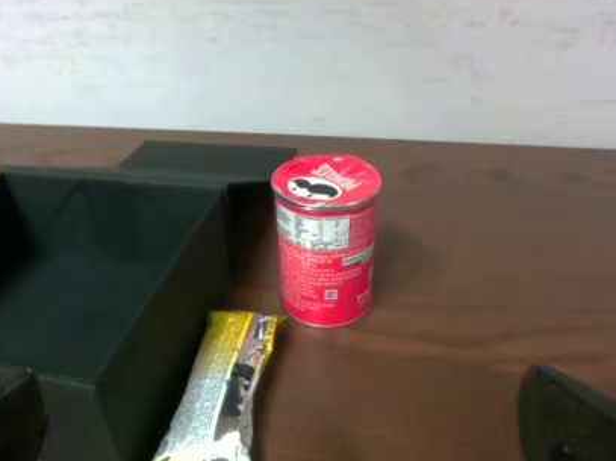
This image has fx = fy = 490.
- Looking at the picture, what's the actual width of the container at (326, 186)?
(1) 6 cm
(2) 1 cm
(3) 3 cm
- 1
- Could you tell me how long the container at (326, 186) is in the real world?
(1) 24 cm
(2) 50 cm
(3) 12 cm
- 3
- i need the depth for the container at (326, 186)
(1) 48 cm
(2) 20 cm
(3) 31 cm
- 3
